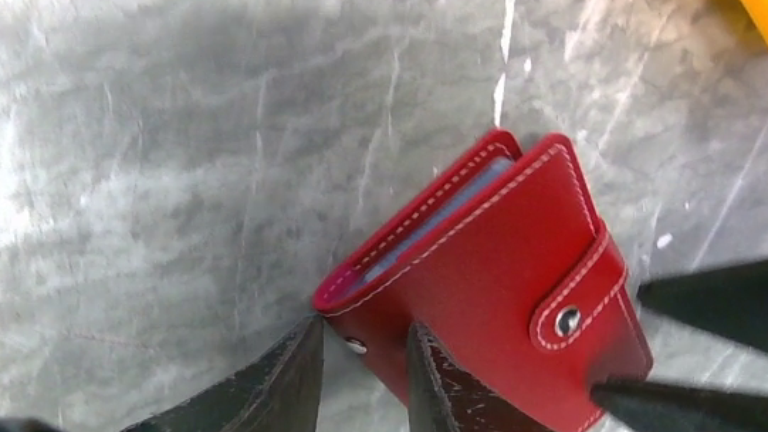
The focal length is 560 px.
[request] On a centred gripper, which side is a bumper pad against the red cover near (x=517, y=280) least needed, right or left?
[reply] Left
[request] Starting at the middle of the photo, does the path to the red cover near (x=517, y=280) head towards or away from the left border?
[reply] Away from
